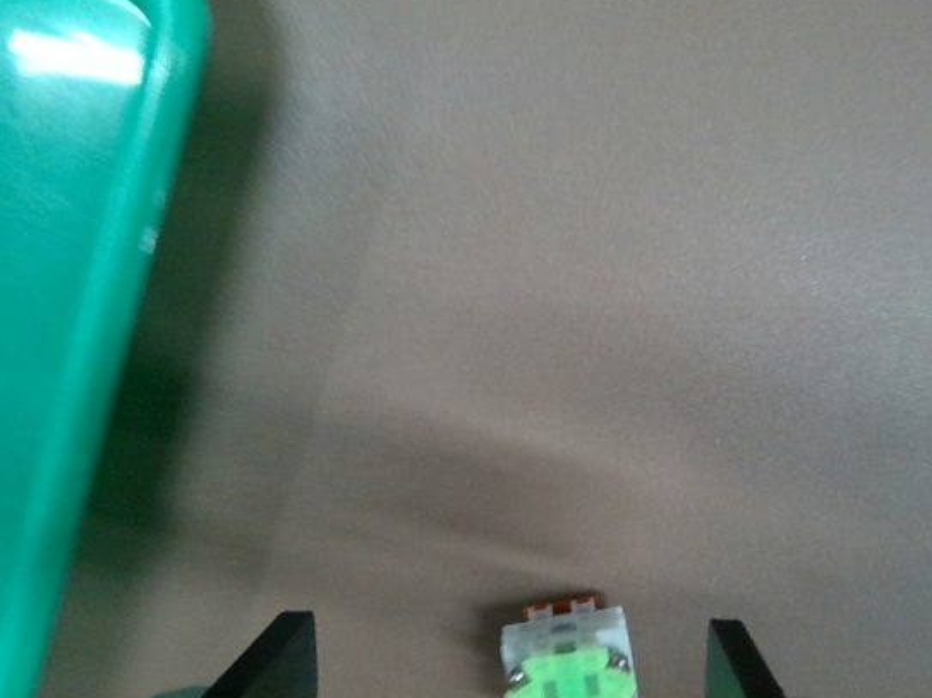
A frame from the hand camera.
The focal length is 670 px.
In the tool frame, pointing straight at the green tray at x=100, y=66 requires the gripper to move up.
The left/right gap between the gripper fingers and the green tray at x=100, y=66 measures 10.4 cm left.
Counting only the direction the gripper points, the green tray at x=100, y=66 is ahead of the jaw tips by 1.5 cm.
